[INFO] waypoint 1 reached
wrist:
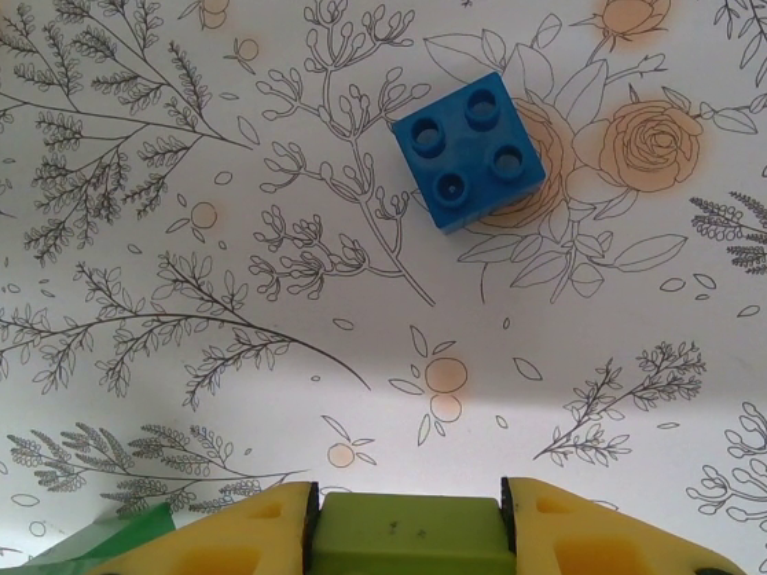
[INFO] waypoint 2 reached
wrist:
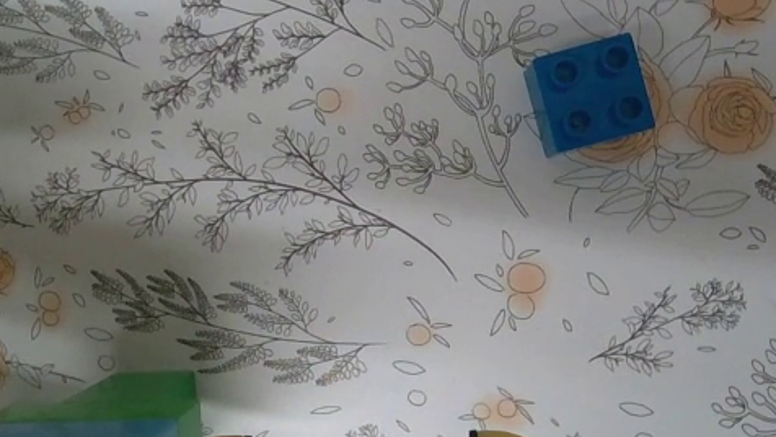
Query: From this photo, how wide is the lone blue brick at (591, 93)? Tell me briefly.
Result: Looks like 34 mm.
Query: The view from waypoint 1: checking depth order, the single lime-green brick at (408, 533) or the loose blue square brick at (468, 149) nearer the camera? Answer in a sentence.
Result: The single lime-green brick is closest.
